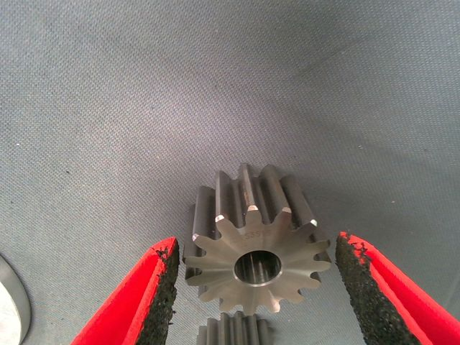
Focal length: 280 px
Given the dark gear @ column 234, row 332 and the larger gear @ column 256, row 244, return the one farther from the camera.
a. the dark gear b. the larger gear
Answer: a
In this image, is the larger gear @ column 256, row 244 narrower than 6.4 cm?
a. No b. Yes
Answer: b
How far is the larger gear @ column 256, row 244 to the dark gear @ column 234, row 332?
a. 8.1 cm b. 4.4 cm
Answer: a
